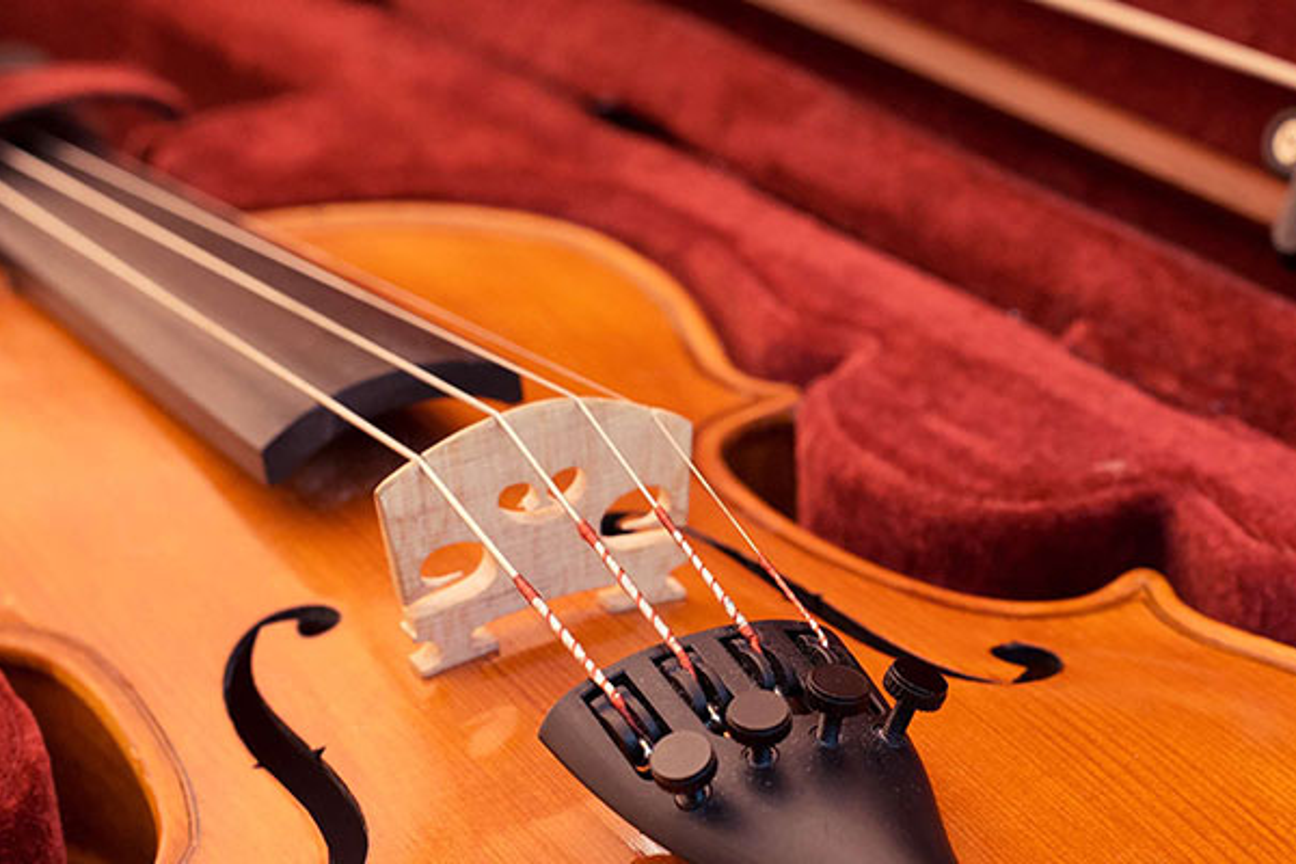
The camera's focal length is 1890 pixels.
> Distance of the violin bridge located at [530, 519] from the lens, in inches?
9
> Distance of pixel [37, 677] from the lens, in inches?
10
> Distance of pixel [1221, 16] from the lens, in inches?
13
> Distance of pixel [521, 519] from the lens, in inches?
9
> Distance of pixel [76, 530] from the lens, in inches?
11
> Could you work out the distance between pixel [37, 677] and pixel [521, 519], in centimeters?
7
